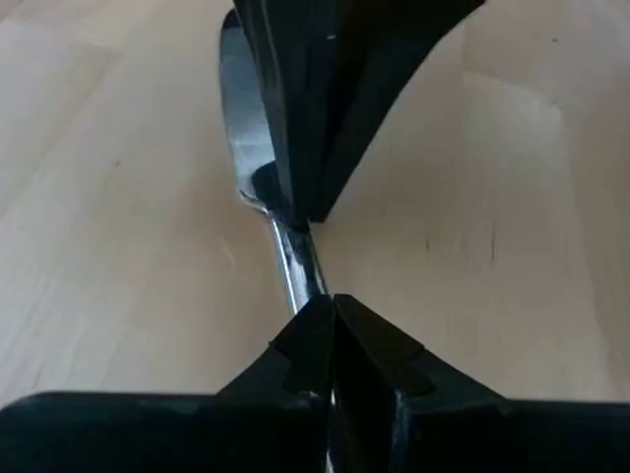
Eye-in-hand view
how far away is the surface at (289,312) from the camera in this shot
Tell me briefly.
121 millimetres from the camera.

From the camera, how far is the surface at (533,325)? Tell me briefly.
Around 142 millimetres.

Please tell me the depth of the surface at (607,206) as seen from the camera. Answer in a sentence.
It's 181 millimetres away.

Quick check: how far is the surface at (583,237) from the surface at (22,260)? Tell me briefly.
About 191 millimetres.

